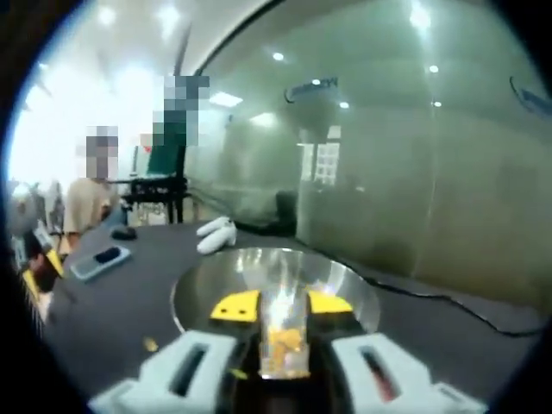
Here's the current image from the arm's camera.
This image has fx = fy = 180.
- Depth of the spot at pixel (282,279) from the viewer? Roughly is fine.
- ~0.23 meters
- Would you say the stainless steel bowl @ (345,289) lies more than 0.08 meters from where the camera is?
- yep
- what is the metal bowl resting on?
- the dark-covered table
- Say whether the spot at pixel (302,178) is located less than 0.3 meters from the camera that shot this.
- nope
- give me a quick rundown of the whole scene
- A gripper with yellow-marked jaws is holding a clear container with orange-yellow bits in it, over a shiny metal bowl on a dark-covered table. A phone-like object and a white object are also on the table, with a cable running along the right side. Behind it are a large glass wall and, on the left, a person with a blurred face in a bright room.
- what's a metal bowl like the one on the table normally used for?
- It's normally used for holding or mixing food.
